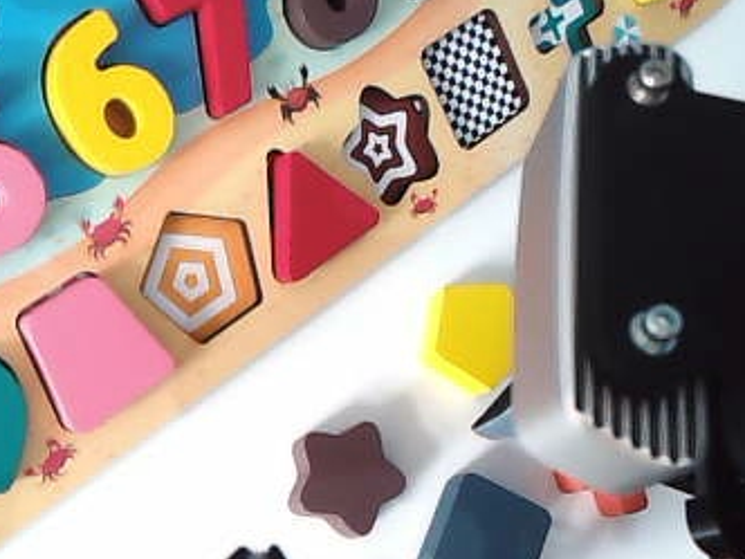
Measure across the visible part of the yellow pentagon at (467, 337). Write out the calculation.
True size ~ 2.7 cm
Edges: (467, 286), (467, 389)
Size in pixels = 389 - 286 = 103 px
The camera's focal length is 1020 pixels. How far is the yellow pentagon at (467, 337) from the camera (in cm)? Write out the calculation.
Distance = focal length * true size / size in pixels = 1020 * 2.7 / 103 = 26.7 cm
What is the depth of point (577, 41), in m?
0.288
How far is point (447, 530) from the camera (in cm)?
25.9
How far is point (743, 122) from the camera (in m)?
0.144
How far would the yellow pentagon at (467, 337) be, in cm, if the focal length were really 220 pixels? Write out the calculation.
Distance = focal length * true size / size in pixels = 220 * 2.7 / 103 = 5.8 cm
